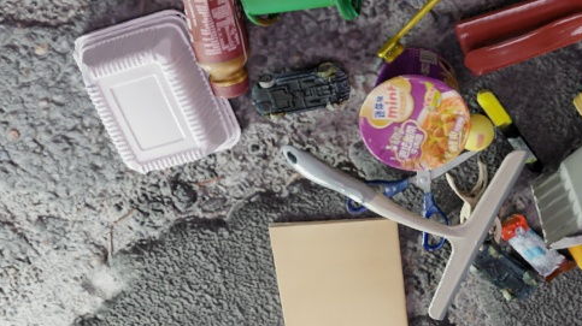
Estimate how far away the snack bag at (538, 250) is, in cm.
126.8
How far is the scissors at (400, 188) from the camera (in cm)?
123.9
